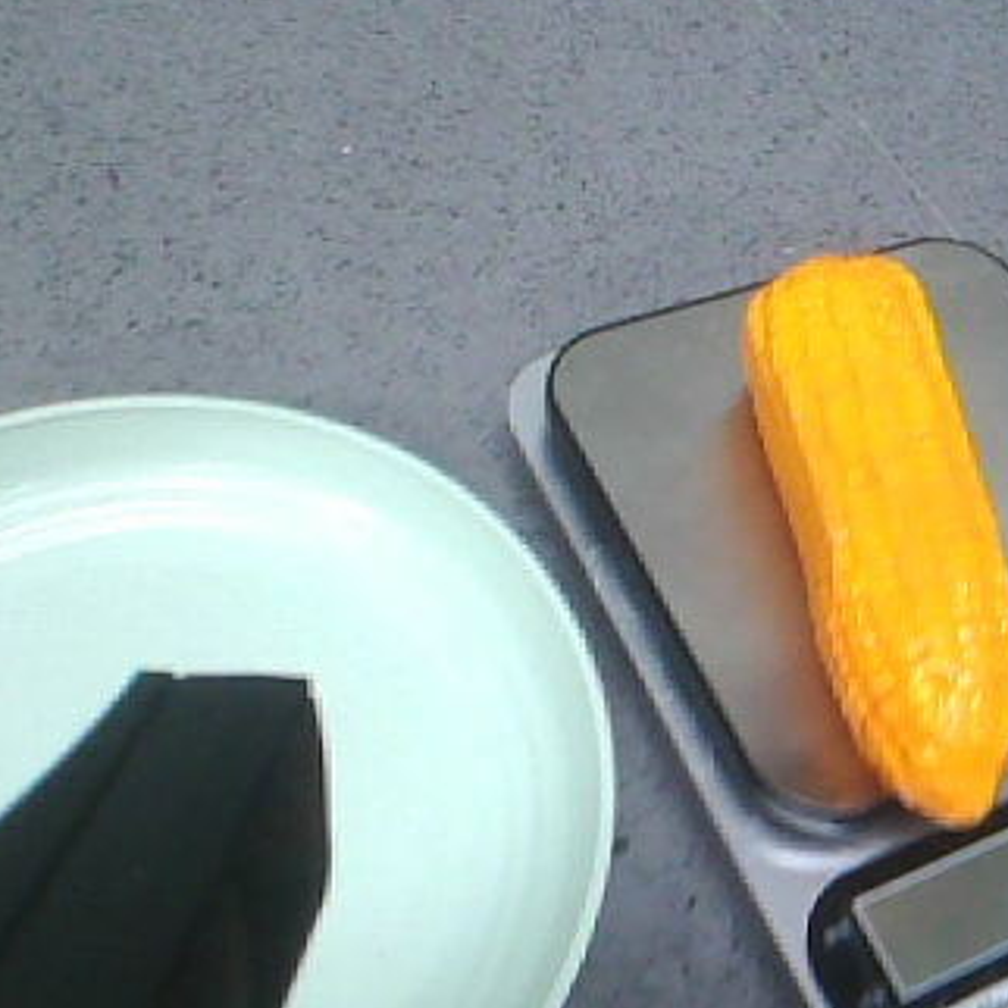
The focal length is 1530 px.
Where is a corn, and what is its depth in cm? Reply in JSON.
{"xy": [871, 452], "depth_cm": 32.1}
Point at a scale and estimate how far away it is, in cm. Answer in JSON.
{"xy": [950, 962], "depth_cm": 30.5}
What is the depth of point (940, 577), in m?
0.306
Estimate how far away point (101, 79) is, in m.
0.462
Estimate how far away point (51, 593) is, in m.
0.343
